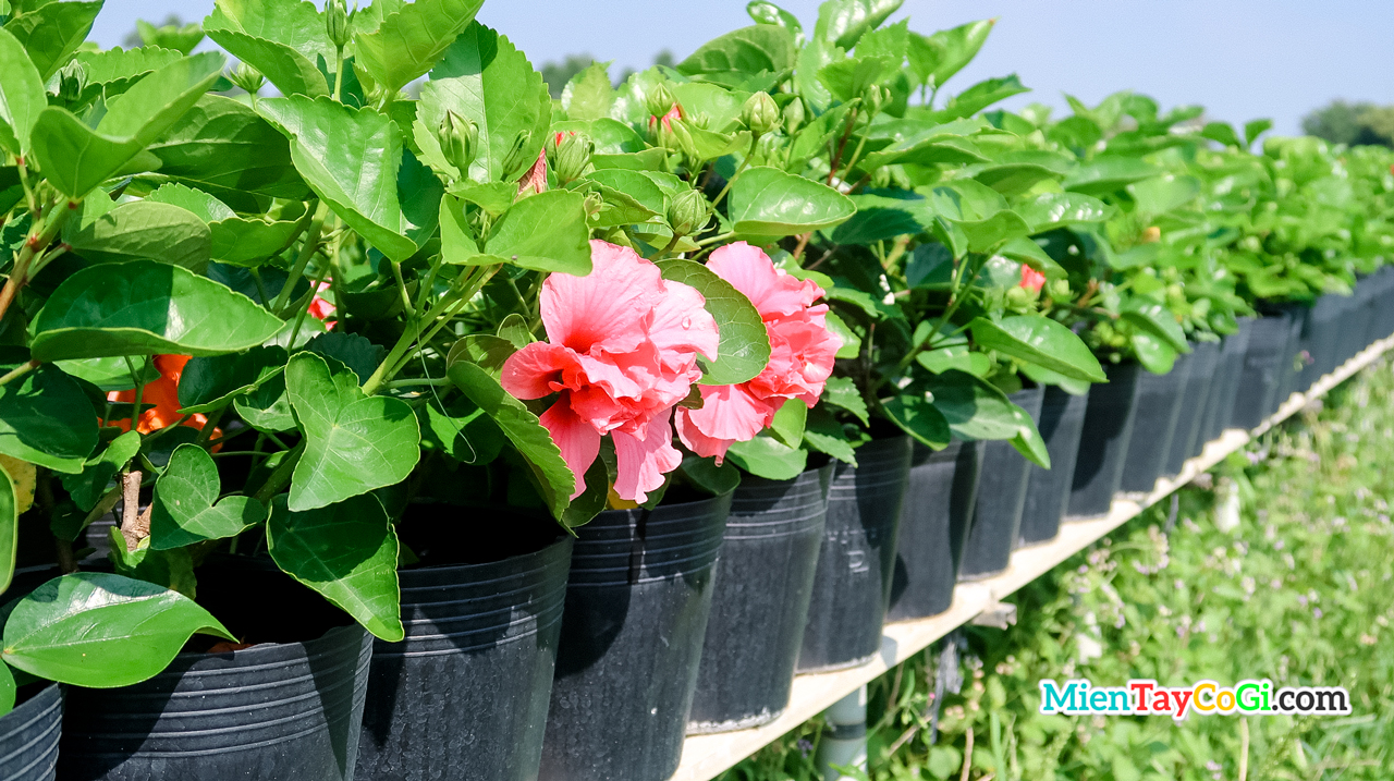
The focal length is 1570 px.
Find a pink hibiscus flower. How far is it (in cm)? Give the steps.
Pixel: (616, 364)
Edge pixels: (616, 492), (622, 247)
Span in pixels = √((622 − 616)² + (492 − 247)²) = 245 px
True span ≈ 9.9 cm
Distance = focal length × true span ÷ span in pixels = 1570 × 9.9 ÷ 245 = 63.4 cm
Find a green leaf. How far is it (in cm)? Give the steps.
Pixel: (145, 314)
Edge pixels: (39, 314), (277, 317)
Span in pixels = √((277 − 39)² + (317 − 314)²) = 238 px
True span ≈ 8.1 cm
Distance = focal length × true span ÷ span in pixels = 1570 × 8.1 ÷ 238 = 53.4 cm
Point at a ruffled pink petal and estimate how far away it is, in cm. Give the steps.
Pixel: (601, 302)
Edge pixels: (547, 332), (657, 269)
Span in pixels = √((657 − 547)² + (332 − 269)²) = 127 px
True span ≈ 5.1 cm
Distance = focal length × true span ÷ span in pixels = 1570 × 5.1 ÷ 127 = 63.0 cm
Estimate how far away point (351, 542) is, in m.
0.609
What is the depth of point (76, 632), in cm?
55.7
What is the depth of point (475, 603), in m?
0.700
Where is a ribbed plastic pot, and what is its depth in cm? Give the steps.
Pixel: (760, 601)
Edge pixels: (726, 730), (793, 478)
Span in pixels = √((793 − 726)² + (730 − 478)²) = 261 px
True span ≈ 15.7 cm
Distance = focal length × true span ÷ span in pixels = 1570 × 15.7 ÷ 261 = 94.4 cm
